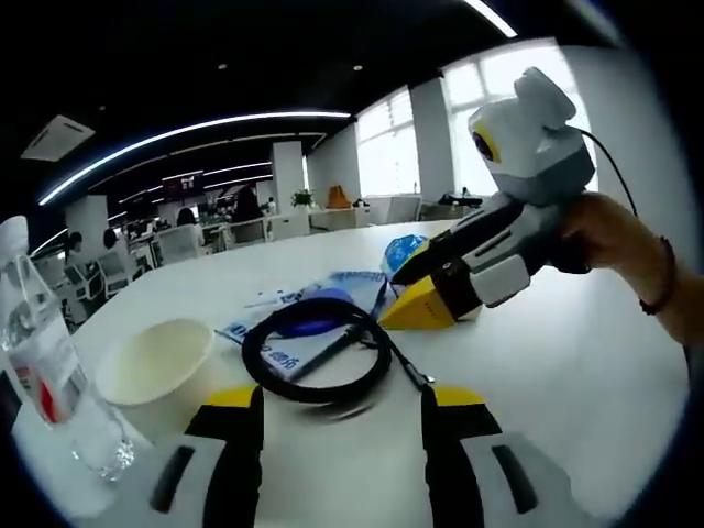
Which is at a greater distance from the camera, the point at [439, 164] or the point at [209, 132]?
the point at [209, 132]
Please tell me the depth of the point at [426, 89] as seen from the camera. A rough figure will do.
8 feet
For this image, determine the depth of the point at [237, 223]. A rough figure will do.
8 feet
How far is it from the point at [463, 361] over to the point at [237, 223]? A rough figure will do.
9 feet
